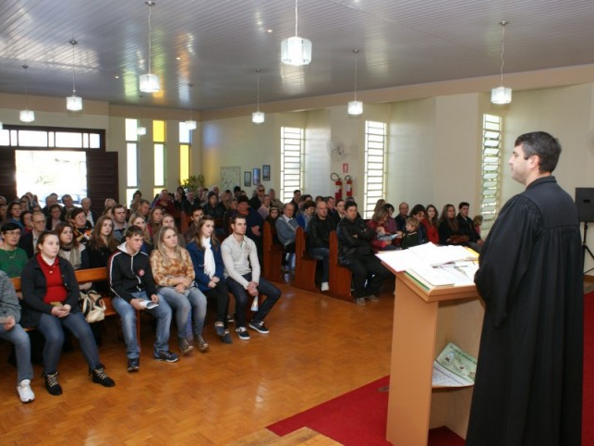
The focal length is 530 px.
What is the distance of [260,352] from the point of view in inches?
206

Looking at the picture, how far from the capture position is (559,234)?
232 centimetres

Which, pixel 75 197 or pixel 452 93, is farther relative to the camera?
pixel 75 197

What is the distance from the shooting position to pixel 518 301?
7.60 feet

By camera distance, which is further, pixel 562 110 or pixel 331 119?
pixel 331 119

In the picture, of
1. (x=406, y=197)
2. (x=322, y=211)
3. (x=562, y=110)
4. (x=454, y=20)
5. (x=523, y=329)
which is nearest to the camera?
(x=523, y=329)

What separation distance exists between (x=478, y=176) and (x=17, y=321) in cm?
854

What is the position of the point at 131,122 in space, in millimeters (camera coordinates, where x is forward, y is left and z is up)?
(15610, 4858, 2944)

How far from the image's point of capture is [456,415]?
321 centimetres

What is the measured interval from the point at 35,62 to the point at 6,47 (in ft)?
3.48

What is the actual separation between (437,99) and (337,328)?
6.30 m

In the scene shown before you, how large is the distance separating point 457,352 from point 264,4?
4.37 meters

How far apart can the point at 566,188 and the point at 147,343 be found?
8.02 m

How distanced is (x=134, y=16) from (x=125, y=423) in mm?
4725

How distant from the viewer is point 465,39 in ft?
23.6

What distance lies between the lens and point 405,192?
12650 millimetres

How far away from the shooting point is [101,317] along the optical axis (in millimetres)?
4788

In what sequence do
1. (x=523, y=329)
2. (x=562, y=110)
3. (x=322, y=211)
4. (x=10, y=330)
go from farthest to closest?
(x=562, y=110)
(x=322, y=211)
(x=10, y=330)
(x=523, y=329)

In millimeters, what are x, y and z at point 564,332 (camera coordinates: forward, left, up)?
(2404, -1202, -491)

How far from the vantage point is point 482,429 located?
2.42 m

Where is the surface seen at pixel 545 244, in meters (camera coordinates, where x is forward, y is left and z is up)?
(2.30, -1.07, -0.09)

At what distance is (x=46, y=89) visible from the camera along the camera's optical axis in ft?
39.9
